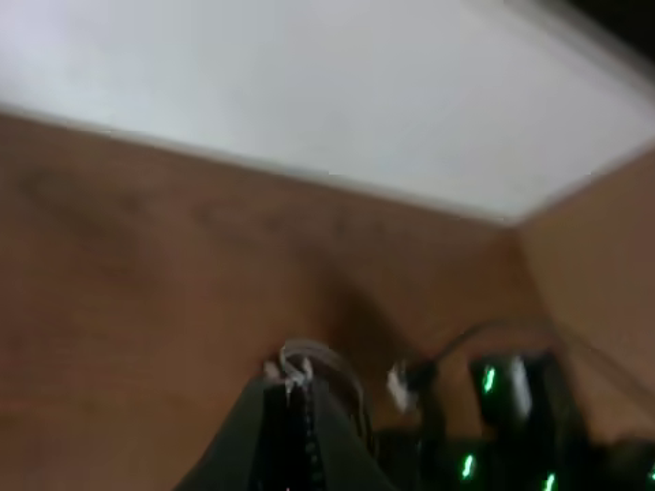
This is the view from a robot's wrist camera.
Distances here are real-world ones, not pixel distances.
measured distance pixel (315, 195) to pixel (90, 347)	42.0 centimeters.
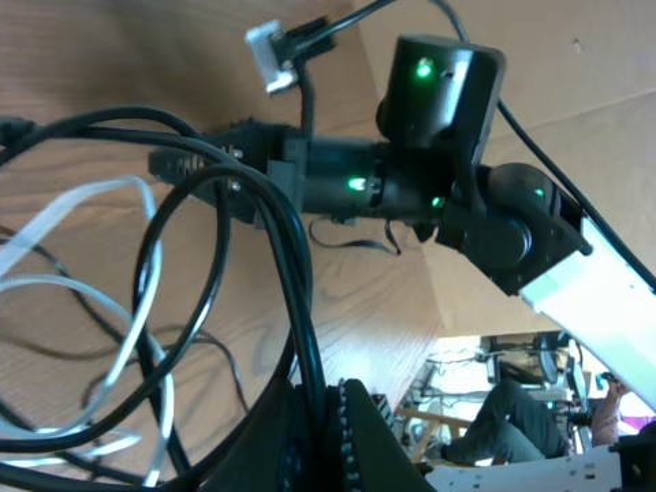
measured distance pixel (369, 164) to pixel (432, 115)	5.1 centimeters.
